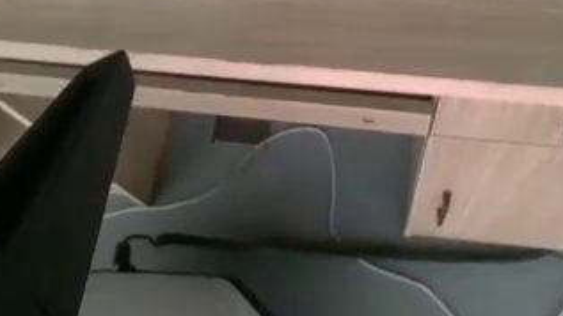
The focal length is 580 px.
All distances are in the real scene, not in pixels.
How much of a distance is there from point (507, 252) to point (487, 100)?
2.470 ft

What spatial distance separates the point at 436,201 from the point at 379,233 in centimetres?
29.6

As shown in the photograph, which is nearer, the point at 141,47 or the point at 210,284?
the point at 141,47

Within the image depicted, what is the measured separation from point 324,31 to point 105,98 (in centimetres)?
35.6

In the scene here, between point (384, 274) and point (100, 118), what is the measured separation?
104.3cm

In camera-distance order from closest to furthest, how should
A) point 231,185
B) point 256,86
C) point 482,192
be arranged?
point 256,86
point 482,192
point 231,185

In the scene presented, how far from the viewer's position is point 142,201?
1161 millimetres

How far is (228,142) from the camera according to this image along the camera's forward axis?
3.880 ft

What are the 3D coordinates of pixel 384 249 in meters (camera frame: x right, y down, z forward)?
(0.194, 0.167, 1.088)

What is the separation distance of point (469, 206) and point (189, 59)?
487 millimetres

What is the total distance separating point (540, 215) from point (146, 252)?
0.723 metres

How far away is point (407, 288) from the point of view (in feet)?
3.567

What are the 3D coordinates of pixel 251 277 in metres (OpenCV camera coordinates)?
(-0.053, 0.222, 1.119)

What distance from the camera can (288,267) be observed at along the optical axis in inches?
43.97

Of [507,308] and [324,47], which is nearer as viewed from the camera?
[324,47]

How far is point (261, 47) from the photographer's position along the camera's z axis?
0.443 m

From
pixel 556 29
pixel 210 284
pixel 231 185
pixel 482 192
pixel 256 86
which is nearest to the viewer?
pixel 556 29

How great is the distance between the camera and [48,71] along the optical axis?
559 millimetres

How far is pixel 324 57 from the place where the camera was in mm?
434

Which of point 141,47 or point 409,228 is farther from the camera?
point 409,228

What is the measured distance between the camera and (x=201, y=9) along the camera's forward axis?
460mm

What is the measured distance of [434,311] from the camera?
3.524ft

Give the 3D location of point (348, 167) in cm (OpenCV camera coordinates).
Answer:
(13.5, 1.7, 113.0)
